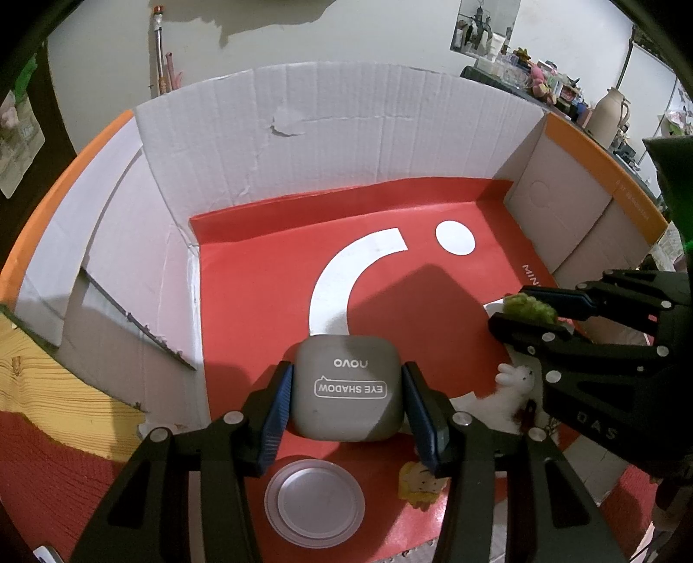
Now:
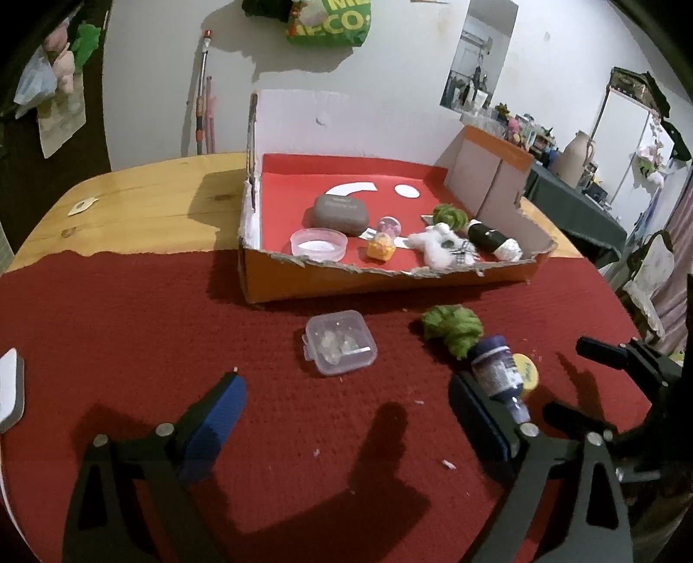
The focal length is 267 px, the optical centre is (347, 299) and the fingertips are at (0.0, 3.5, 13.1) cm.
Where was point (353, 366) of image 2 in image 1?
out of view
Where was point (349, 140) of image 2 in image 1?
[345, 150]
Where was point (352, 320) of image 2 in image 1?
out of view
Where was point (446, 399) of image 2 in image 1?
out of view
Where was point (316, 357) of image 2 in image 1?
out of view
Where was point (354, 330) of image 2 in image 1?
out of view
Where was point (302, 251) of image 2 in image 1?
[286, 521]
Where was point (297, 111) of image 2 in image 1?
[225, 121]
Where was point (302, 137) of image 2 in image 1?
[253, 168]
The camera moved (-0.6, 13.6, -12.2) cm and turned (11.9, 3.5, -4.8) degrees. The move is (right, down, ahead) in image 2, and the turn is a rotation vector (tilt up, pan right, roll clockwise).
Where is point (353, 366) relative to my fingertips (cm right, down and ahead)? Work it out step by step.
Match in image 1: out of view, so can't triangulate
Estimated depth ≈ 13.5 cm
Right of the camera = (x - centre x) · depth / focal length = (353 - 347) · 13.5 / 267 = 0.3 cm
Down from the camera = (y - centre y) · depth / focal length = (366 - 299) · 13.5 / 267 = 3.4 cm
From the fingertips = (right, down, depth) - fingertips = (0.3, 3.4, 13.5) - (0.0, 3.5, 13.1) = (0.3, -0.1, 0.4) cm
Between the fingers? yes
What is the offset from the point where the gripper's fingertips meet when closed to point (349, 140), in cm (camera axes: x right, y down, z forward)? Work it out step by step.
Match in image 1: (345, 150)
Lens distortion: too large to triangulate
Estimated depth ≈ 27.7 cm
Right of the camera ≈ 0.3 cm
Down from the camera ≈ -19.0 cm
From the fingertips = (right, down, depth) - fingertips = (0.3, -19.0, 27.7) - (0.0, 3.5, 13.1) = (0.3, -22.5, 14.6) cm
Between the fingers? no
